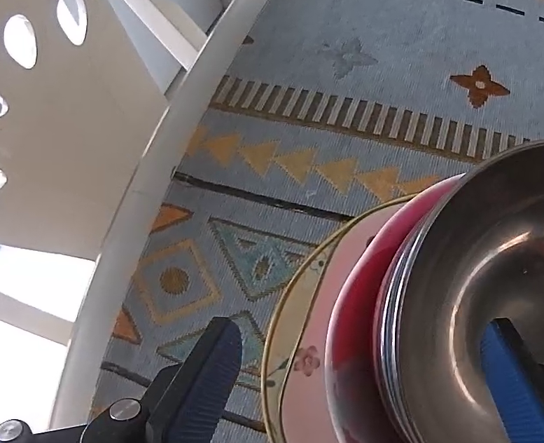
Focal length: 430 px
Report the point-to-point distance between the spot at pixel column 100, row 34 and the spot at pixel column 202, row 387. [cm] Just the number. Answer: 35.3
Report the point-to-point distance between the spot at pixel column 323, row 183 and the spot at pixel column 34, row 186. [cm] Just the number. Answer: 23.9
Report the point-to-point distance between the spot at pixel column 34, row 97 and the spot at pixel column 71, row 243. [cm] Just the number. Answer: 12.7
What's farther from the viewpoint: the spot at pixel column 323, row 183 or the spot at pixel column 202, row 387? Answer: spot at pixel column 323, row 183
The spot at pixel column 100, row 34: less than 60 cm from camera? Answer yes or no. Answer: yes
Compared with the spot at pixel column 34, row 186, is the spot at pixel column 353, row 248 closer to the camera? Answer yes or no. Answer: yes
